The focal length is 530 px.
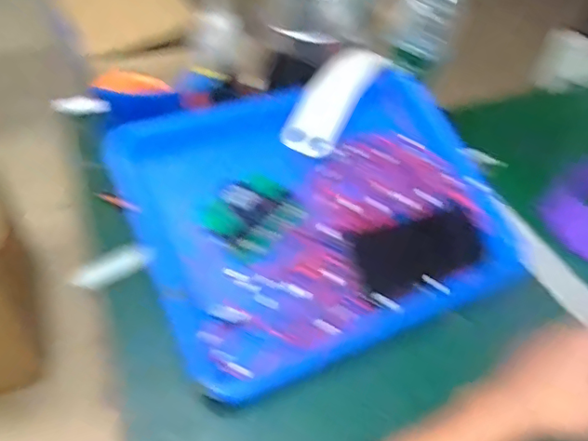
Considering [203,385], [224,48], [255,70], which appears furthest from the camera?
[255,70]

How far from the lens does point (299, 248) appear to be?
18.35 inches

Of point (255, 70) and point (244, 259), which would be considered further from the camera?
point (255, 70)

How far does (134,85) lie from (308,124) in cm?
25.0

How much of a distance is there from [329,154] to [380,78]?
5.10 inches

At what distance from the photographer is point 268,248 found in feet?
1.53

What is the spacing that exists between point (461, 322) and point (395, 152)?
181 mm

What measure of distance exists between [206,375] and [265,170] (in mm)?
197

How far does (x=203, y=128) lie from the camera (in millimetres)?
493

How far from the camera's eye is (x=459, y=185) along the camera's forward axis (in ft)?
1.72

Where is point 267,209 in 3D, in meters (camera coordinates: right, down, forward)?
(-0.024, -0.010, 0.476)

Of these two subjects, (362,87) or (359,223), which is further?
(362,87)

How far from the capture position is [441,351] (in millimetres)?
459

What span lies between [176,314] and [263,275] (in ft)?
0.27

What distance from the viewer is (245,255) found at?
46.3 cm

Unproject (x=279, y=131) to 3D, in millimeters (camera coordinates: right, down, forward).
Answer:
(-14, -86, 509)

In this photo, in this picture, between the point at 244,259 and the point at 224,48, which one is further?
the point at 224,48

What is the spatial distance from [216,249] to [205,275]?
25 mm

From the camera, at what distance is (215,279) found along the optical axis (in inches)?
17.81

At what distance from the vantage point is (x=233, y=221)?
0.47m

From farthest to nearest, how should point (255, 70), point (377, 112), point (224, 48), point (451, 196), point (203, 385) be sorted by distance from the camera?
1. point (255, 70)
2. point (224, 48)
3. point (377, 112)
4. point (451, 196)
5. point (203, 385)

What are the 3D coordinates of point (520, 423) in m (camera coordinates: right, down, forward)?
(0.153, 0.137, 0.353)

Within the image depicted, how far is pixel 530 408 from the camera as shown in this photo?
0.36m
